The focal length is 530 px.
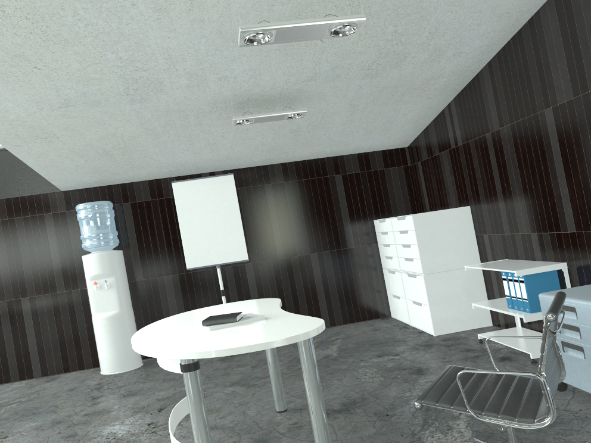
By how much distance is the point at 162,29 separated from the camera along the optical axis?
10.3ft

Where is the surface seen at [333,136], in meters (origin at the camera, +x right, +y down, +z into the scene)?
(0.40, -0.90, 5.55)

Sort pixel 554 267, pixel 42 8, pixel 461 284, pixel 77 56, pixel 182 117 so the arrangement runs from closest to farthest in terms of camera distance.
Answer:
pixel 42 8, pixel 77 56, pixel 554 267, pixel 182 117, pixel 461 284

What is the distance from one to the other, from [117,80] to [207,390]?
249cm

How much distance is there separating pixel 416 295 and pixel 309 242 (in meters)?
1.48

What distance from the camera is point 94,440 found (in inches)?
138

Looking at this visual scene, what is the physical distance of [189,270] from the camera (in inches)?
222

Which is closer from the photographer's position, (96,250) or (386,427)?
(386,427)

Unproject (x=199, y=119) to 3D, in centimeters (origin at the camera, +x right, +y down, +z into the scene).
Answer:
(-82, -87, 452)

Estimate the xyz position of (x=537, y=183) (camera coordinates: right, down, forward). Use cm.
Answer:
(181, -29, 396)

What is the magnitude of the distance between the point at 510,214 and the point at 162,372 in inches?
139

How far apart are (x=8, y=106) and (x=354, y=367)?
10.7 ft

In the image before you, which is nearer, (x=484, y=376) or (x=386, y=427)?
(x=484, y=376)

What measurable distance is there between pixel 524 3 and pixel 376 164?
296 centimetres

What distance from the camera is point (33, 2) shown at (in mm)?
2703

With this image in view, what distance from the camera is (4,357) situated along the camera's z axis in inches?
225

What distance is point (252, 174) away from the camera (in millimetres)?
6139

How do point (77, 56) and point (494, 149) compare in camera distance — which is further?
point (494, 149)

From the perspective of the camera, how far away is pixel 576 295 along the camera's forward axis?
2.95 meters

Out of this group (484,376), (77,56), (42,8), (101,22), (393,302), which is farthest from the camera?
(393,302)

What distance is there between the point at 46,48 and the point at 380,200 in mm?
4134

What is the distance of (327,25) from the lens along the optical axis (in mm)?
2539

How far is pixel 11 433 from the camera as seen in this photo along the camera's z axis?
3.92 meters
